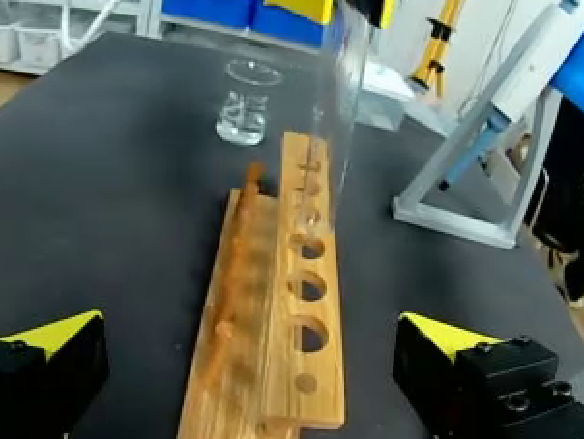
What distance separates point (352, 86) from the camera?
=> 162 millimeters.
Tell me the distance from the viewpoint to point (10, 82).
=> 1824 millimeters.
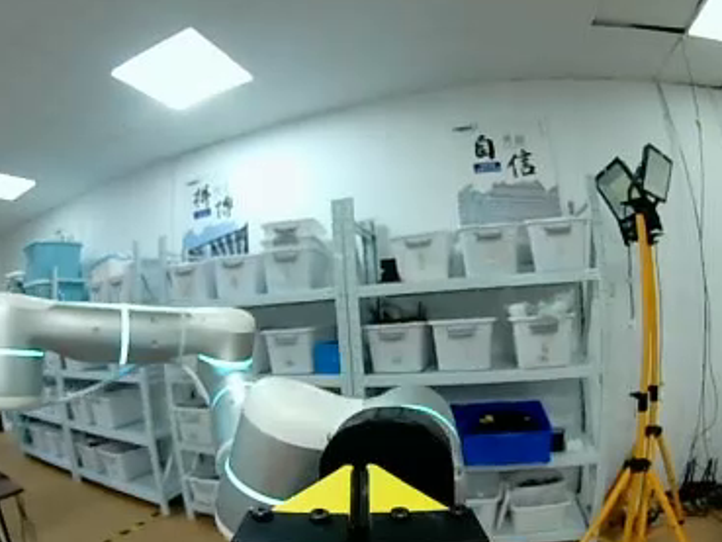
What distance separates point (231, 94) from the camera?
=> 2353 millimeters.
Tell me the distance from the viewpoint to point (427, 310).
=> 2195 millimeters.
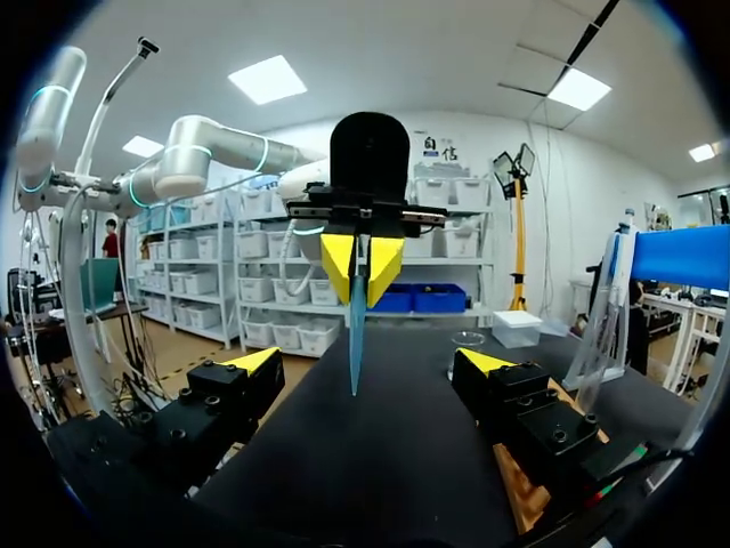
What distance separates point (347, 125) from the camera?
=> 170 millimeters.
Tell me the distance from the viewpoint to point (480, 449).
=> 204 millimeters.
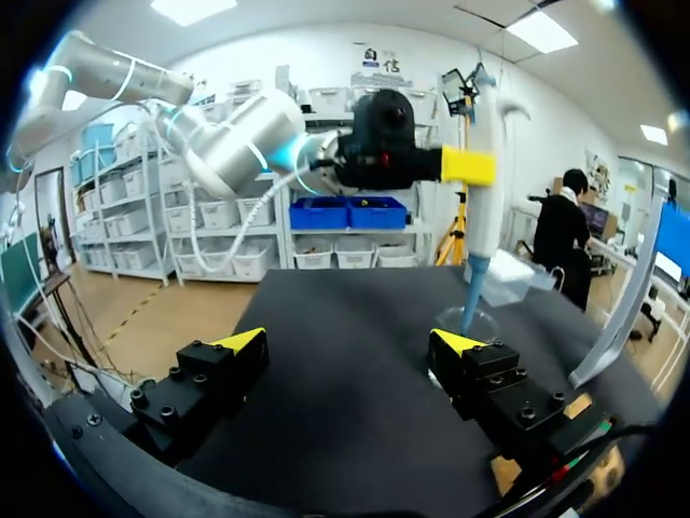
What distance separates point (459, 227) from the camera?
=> 1580 millimeters.
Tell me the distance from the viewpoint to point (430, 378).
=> 233 millimeters.
